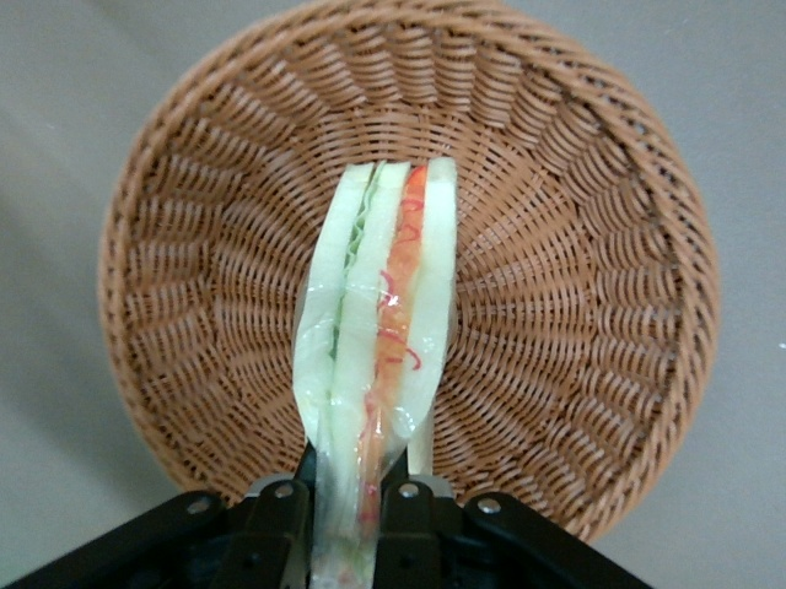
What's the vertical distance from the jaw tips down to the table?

approx. 0.124 m

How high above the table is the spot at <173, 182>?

approx. 0.040 m

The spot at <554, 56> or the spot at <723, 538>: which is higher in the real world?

the spot at <554, 56>

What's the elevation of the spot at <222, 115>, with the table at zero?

approx. 0.042 m

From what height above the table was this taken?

approx. 0.269 m

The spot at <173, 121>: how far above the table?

approx. 0.055 m

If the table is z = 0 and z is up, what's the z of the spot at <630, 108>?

approx. 0.055 m

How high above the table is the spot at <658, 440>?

approx. 0.060 m

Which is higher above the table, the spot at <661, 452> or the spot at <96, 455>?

the spot at <661, 452>

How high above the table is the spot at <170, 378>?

approx. 0.039 m

